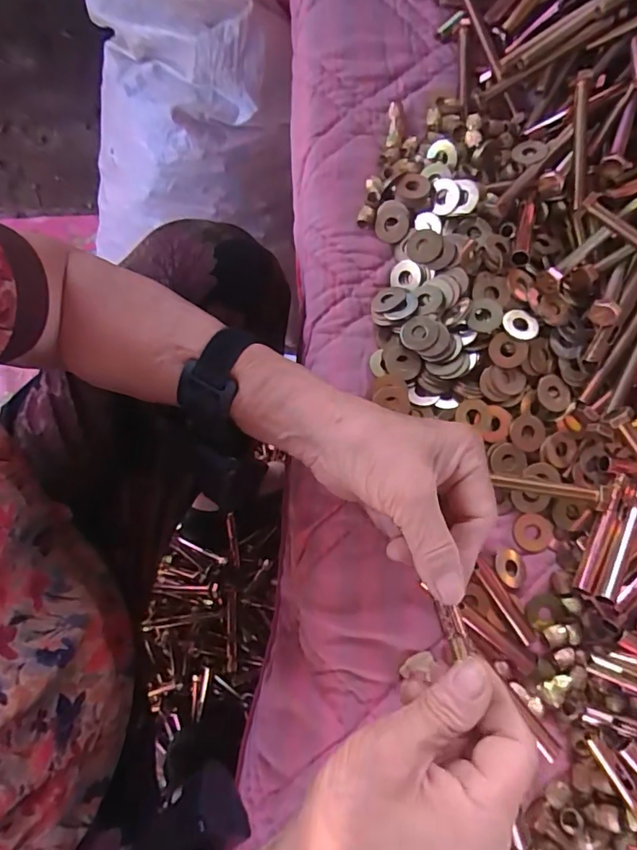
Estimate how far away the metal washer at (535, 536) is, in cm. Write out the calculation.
Endpoints: (512, 533), (553, 533)
Real size ≈ 2.7 cm
Size in pixels = 553 - 512 = 41 px
Focal length ≈ 490 px
Distance = focal length · real size / size in pixels = 490 · 2.7 / 41 = 32.3 cm
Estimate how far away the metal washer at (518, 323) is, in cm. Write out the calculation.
Endpoints: (502, 325), (539, 325)
Real size ≈ 2.5 cm
Size in pixels = 539 - 502 = 37 px
Distance = focal length · real size / size in pixels = 490 · 2.5 / 37 = 33.1 cm
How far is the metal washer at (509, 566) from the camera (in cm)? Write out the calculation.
Endpoints: (502, 548), (518, 588)
Real size ≈ 2.8 cm
Size in pixels = √((518 - 502)² + (588 - 548)²) = 43 px
Distance = focal length · real size / size in pixels = 490 · 2.8 / 43 = 31.9 cm
